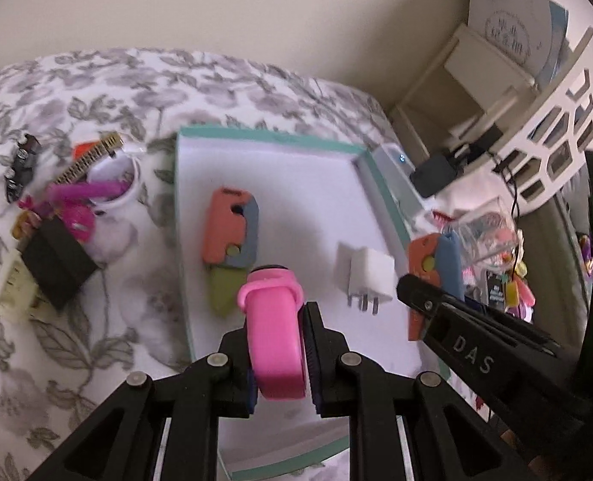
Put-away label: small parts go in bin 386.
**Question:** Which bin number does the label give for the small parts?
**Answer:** Bin 386

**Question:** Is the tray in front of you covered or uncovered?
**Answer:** Uncovered

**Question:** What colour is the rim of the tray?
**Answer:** The rim of the tray is teal green.

**Question:** What depth would a depth sensor at the camera report for the surface at (440, 323)? Reply in plain English.
**Answer:** Depth: 9cm.

**Question:** If I drew a straight line from the white plug adapter located at (366, 271) to the surface at (394, 109), how long would it be? Reply in plain English.
**Answer:** About 49cm apart.

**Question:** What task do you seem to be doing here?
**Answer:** You seem to be moving small items into or out of a tray on a bed.

**Question:** Guess how far the white plug adapter located at (366, 271) is from the lens. Reply in plain English.
**Answer:** It's roughly 22cm from the lens.

**Question:** What's the distance from my viewpoint to the surface at (149, 349)? Reply in plain English.
**Answer:** Somewhere near 15cm.

